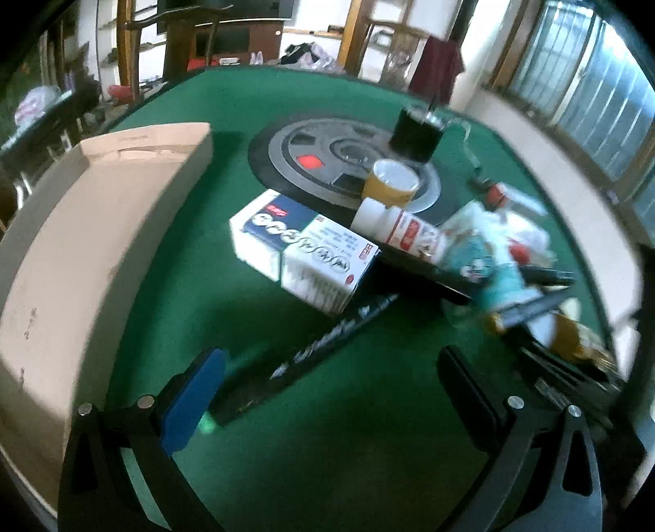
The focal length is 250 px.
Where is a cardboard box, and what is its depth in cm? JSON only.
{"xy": [317, 259], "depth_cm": 12.2}
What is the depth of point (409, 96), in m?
0.48
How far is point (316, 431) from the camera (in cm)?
11.0
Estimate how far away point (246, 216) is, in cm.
12.9
